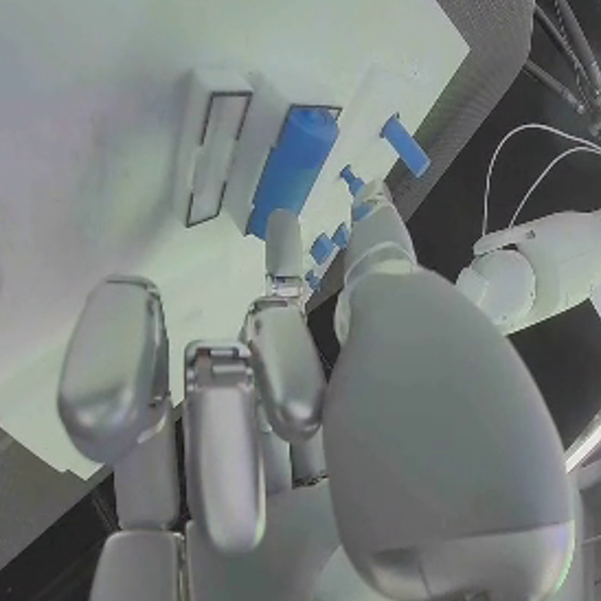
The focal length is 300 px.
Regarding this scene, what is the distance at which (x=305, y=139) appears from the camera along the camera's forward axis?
0.119 meters

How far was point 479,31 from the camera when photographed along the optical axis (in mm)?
209

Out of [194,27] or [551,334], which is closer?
[194,27]

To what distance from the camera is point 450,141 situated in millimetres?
452

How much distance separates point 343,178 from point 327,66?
0.111 m

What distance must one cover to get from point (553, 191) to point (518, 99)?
25.8 cm

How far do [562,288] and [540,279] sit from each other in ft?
0.122

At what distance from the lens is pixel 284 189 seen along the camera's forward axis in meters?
0.137

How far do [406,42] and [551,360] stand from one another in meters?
1.129

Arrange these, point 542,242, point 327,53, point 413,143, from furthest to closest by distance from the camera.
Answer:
1. point 542,242
2. point 413,143
3. point 327,53

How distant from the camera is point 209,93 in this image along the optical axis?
0.289 feet

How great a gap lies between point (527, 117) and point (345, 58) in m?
0.696

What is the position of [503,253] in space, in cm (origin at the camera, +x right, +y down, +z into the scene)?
(24.6, -4.8, 30.6)

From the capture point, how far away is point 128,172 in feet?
0.321

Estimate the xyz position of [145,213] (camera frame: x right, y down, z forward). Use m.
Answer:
(-0.067, -0.030, 0.118)

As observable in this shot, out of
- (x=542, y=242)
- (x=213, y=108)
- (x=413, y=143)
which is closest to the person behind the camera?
(x=213, y=108)

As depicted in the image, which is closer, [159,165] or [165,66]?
[165,66]

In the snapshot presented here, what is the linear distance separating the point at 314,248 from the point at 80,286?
21.6 centimetres

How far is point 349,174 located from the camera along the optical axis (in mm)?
222

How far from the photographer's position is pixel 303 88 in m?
0.120

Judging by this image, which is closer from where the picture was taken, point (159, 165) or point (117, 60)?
point (117, 60)

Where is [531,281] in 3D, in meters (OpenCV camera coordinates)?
(0.276, -0.020, 0.286)

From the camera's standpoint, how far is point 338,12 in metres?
0.108
